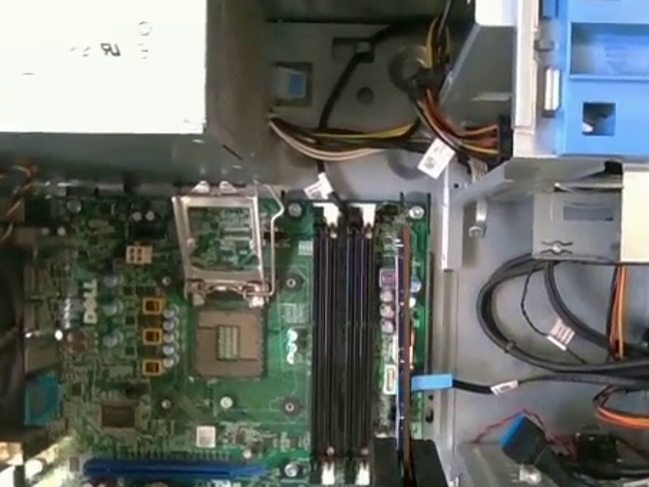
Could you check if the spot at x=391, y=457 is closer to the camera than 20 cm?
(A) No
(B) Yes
(B) Yes
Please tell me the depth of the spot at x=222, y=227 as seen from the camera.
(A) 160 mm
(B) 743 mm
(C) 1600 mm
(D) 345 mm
(D) 345 mm
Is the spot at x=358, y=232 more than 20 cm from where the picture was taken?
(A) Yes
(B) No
(A) Yes
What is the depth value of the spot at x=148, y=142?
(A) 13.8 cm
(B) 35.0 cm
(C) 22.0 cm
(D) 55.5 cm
(C) 22.0 cm
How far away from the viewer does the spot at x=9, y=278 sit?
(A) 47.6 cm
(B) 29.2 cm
(B) 29.2 cm
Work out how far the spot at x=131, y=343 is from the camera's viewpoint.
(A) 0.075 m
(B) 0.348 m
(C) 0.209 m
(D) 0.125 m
(B) 0.348 m
